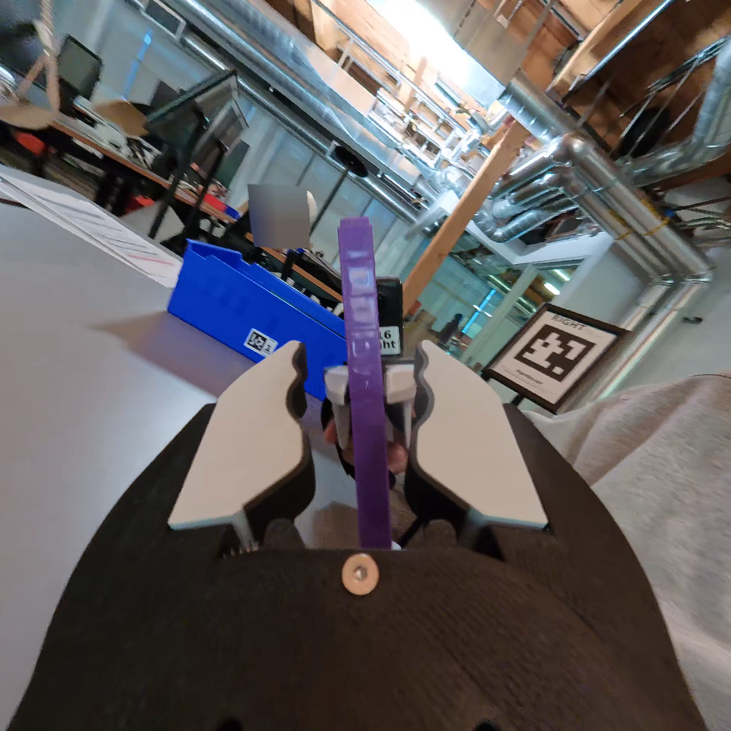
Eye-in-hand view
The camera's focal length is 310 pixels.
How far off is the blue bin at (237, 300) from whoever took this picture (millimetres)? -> 418 millimetres.
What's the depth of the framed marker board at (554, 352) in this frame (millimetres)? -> 896 millimetres.
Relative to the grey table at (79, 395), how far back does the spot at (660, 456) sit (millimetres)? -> 65 millimetres.
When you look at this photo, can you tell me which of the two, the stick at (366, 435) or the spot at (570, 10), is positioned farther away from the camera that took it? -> The spot at (570, 10).
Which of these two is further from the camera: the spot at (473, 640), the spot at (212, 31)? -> The spot at (212, 31).
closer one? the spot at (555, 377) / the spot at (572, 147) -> The spot at (555, 377).
